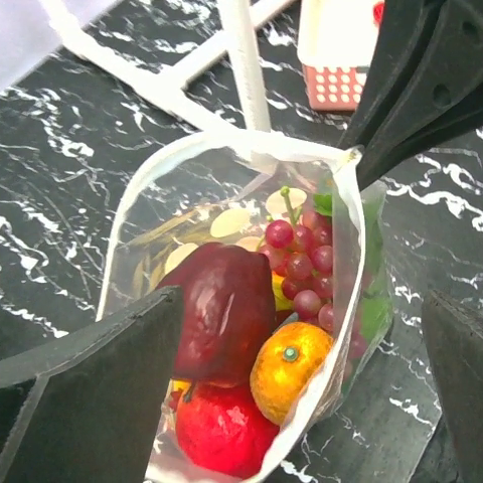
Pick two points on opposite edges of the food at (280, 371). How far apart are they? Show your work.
Physical size ≈ 5.1 cm
Edges: (257, 406), (312, 325)
Size in pixels = √((312 - 257)² + (406 - 325)²) = 98 px
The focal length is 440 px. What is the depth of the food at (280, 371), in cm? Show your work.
Distance from the camera = focal length × physical size / size in pixels = 440 × 5.1 / 98 = 22.9 cm
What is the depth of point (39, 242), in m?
0.49
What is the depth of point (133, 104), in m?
0.58
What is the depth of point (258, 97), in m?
0.41
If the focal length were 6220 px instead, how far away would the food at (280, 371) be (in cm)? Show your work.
Distance from the camera = focal length × physical size / size in pixels = 6220 × 5.1 / 98 = 323.7 cm
